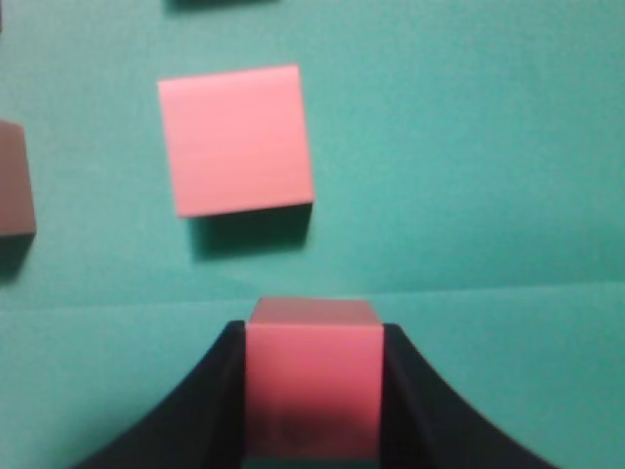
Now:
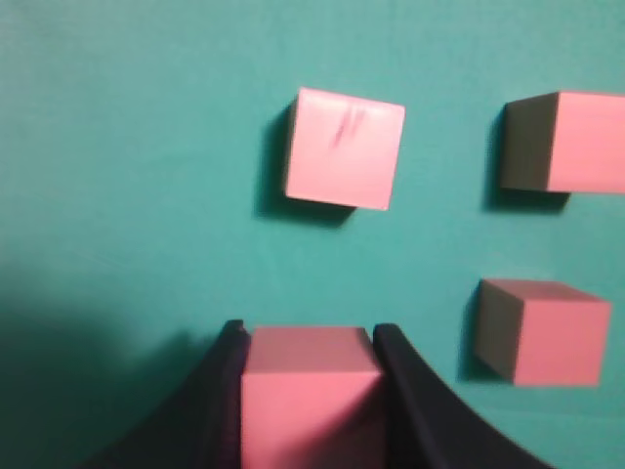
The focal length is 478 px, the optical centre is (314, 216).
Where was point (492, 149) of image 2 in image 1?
out of view
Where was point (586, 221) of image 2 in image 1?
out of view
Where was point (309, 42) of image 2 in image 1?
out of view
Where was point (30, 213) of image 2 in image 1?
out of view
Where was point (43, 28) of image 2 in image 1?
out of view
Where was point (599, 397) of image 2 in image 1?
[410, 239]
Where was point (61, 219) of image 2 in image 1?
out of view
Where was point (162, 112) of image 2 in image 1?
out of view
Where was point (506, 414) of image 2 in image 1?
[282, 281]
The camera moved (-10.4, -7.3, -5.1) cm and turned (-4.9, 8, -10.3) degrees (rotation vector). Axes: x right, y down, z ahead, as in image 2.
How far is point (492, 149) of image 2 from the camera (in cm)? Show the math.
In image 1: out of view, so can't triangulate
Depth by eye ≈ 16.6 cm
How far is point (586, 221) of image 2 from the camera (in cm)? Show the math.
In image 1: out of view, so can't triangulate
Depth by eye ≈ 17.5 cm
